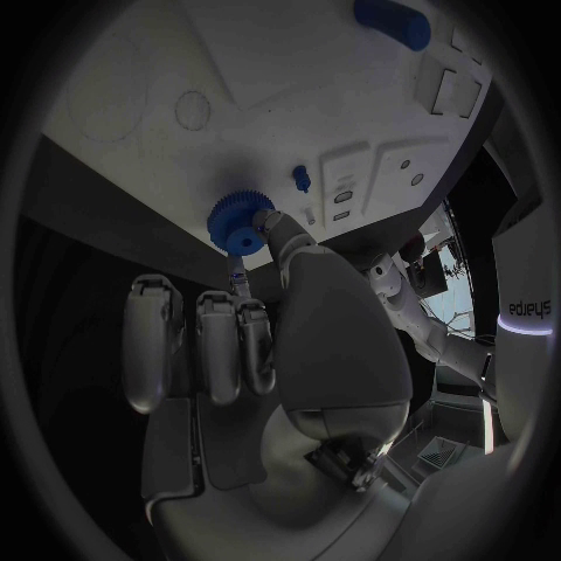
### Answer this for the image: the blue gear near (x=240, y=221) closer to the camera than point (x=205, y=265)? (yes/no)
yes

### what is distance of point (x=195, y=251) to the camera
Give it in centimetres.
21.8

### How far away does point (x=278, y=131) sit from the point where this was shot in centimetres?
10.0

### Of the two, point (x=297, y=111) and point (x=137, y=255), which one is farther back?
point (x=137, y=255)

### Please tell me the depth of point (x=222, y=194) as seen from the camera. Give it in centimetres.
14.1

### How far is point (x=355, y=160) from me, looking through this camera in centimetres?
12.7

